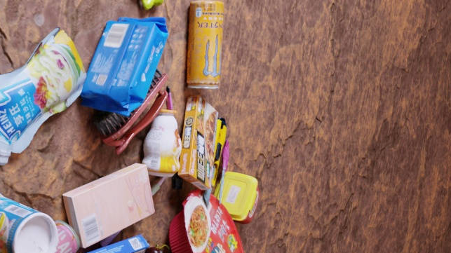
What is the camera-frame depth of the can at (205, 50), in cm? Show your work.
Edge pixels: (206, 0), (202, 88)
Real size across the line of sight: about 15.2 cm
Size in the image = sqrt((206 - 202)^2 + (88 - 0)^2) = 88 px
Focal length: about 640 px
Depth = focal length * real size / size in the image = 640 * 15.2 / 88 = 110.5 cm
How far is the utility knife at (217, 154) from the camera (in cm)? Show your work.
Edge pixels: (222, 118), (207, 202)
Real size across the line of sight: about 15.7 cm
Size in the image = sqrt((222 - 207)^2 + (202 - 118)^2) = 85 px
Depth = focal length * real size / size in the image = 640 * 15.7 / 85 = 118.2 cm
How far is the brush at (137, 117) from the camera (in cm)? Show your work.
Edge pixels: (167, 74), (101, 140)
Real size across the line of sight: about 14.3 cm
Size in the image = sqrt((167 - 101)^2 + (140 - 74)^2) = 93 px
Depth = focal length * real size / size in the image = 640 * 14.3 / 93 = 98.4 cm
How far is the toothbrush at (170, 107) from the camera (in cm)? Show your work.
Edge pixels: (169, 87), (176, 189)
Real size across the line of sight: about 17.7 cm
Size in the image = sqrt((176 - 169)^2 + (189 - 87)^2) = 102 px
Depth = focal length * real size / size in the image = 640 * 17.7 / 102 = 111.1 cm
